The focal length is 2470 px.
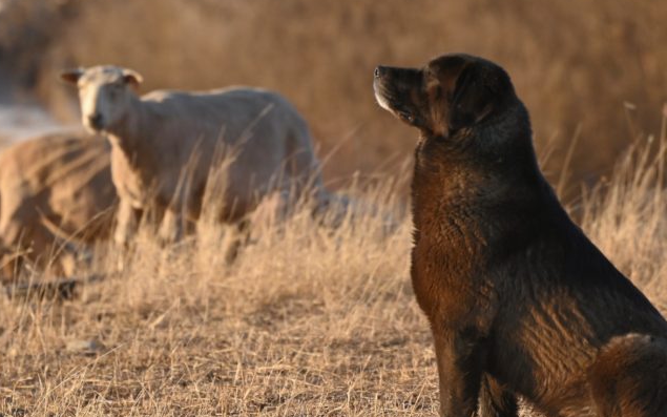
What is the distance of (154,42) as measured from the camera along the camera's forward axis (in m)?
63.4

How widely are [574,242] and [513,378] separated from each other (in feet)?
2.00

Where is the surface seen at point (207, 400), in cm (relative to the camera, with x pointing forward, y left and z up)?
(1227, 63, -96)

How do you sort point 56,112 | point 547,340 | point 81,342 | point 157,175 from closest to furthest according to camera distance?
point 547,340
point 81,342
point 157,175
point 56,112

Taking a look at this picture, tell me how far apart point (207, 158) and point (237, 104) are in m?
1.05

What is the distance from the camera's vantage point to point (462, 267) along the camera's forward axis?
941 centimetres

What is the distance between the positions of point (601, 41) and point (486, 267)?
1349 inches

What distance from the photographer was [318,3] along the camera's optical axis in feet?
181

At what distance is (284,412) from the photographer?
38.9ft

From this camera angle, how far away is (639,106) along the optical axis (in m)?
40.9

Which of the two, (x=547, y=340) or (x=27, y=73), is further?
(x=27, y=73)

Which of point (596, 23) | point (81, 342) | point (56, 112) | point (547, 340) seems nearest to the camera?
point (547, 340)

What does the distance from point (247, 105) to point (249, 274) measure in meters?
5.36

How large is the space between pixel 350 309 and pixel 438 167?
5.86 meters

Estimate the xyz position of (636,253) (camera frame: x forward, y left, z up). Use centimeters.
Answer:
(1800, -221, -33)

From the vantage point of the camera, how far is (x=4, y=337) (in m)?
14.5

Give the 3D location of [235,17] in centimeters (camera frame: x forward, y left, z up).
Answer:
(5930, 235, 459)

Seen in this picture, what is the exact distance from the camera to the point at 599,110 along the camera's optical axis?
41095mm

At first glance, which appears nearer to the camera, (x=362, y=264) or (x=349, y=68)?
(x=362, y=264)

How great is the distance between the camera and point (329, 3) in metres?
54.4

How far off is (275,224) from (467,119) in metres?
10.9

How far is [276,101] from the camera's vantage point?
22.3 meters

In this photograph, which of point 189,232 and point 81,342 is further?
point 189,232
